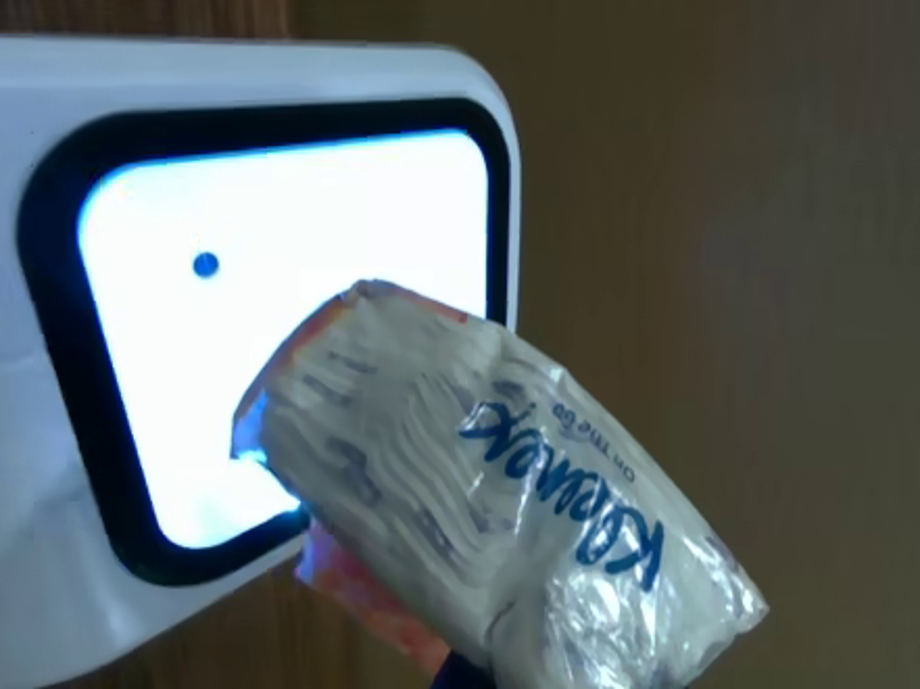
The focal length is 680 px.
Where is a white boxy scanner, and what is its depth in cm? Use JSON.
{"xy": [161, 186], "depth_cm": 9.1}
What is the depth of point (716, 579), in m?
0.078
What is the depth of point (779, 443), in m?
0.204
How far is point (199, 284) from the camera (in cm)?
9.9
